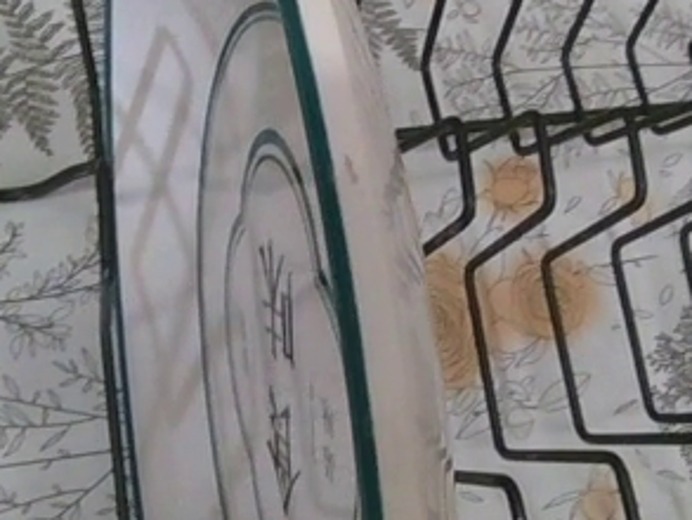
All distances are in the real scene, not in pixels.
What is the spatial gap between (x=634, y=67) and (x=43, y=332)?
220 millimetres

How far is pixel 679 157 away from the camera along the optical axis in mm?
326

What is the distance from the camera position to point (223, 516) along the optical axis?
15.8cm

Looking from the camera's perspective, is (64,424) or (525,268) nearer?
(64,424)

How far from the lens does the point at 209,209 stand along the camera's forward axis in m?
0.15

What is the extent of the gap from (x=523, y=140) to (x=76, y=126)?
145mm

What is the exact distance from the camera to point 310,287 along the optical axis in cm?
11.8

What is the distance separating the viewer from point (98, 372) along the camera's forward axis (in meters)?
0.26

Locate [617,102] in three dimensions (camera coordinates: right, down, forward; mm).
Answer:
(98, -57, 326)

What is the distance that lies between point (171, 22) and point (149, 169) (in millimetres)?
31

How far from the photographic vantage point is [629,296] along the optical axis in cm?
30.8

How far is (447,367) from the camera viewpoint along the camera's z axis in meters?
0.29

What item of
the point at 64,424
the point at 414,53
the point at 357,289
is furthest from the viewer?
the point at 414,53

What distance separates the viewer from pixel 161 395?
0.579 ft

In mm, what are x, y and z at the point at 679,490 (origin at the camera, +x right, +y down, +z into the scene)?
(108, 75, 296)

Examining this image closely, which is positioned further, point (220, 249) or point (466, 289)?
point (466, 289)

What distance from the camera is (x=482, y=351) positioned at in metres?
0.29

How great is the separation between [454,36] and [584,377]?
0.12 meters

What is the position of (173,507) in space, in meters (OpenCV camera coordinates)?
(-0.032, 0.046, 0.177)

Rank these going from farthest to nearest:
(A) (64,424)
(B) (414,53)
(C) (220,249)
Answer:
1. (B) (414,53)
2. (A) (64,424)
3. (C) (220,249)

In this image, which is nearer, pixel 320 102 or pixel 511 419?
pixel 320 102

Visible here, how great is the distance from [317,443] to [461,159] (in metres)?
0.19

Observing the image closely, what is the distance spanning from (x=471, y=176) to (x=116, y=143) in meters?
0.15
